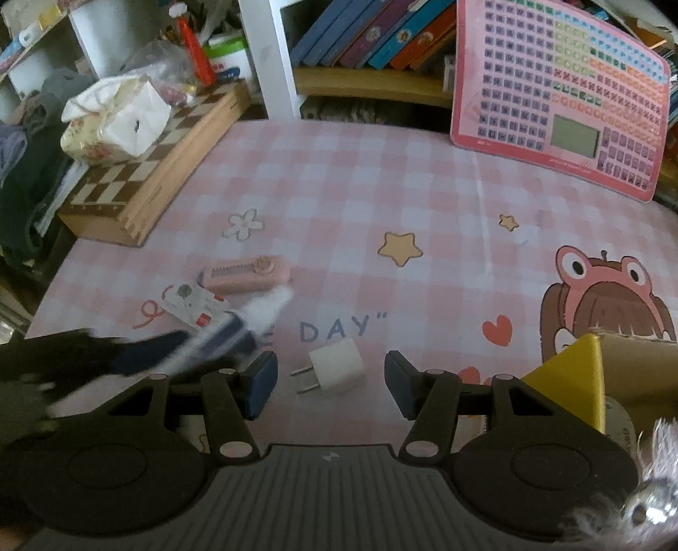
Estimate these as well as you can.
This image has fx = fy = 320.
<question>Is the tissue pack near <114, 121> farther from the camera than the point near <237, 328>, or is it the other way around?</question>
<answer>That would be the tissue pack.</answer>
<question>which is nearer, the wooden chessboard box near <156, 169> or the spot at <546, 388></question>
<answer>The spot at <546, 388> is closer to the camera.</answer>
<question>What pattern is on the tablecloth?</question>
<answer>Pink and white checks</answer>
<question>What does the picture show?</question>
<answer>A black gripper is over a pink checked tablecloth with a white plug adapter on it, with a chessboard box, a pink-framed letter board and shelved books around the table.</answer>
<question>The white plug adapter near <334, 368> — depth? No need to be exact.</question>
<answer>The depth is 19 cm.</answer>
